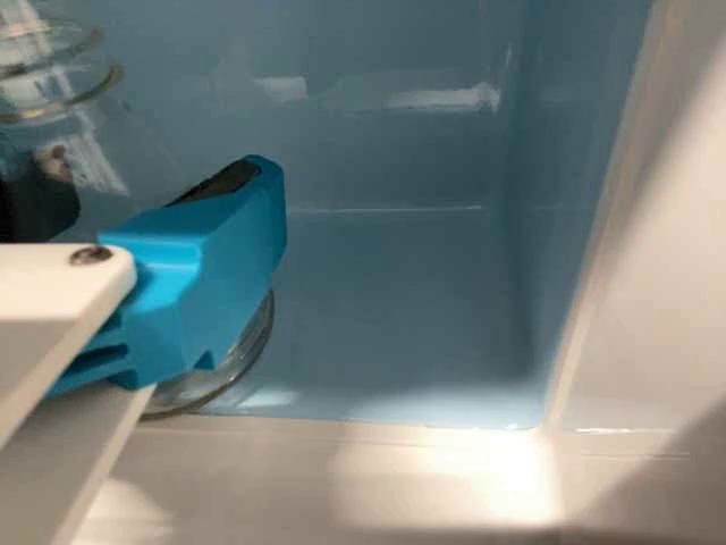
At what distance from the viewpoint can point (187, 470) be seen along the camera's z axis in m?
0.17

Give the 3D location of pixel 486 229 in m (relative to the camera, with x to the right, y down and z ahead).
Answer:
(0.062, -0.021, 0.239)

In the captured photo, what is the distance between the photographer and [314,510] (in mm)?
151

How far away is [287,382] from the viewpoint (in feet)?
0.61

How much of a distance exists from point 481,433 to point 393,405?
3.1 cm

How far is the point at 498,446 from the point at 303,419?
0.216ft

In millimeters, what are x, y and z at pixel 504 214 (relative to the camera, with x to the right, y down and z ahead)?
(70, -29, 238)

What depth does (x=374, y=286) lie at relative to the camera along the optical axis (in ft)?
0.71

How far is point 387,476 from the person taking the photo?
15.6 cm

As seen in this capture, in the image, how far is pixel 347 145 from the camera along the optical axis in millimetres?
243

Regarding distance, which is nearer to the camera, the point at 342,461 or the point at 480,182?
the point at 342,461

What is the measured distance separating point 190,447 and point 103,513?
0.03m

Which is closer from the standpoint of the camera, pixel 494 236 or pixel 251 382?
pixel 251 382

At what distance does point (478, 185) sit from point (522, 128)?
0.04 m

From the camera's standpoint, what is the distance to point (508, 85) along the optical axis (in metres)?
0.22

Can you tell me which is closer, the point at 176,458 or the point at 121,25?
the point at 176,458

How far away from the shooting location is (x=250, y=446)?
0.17m

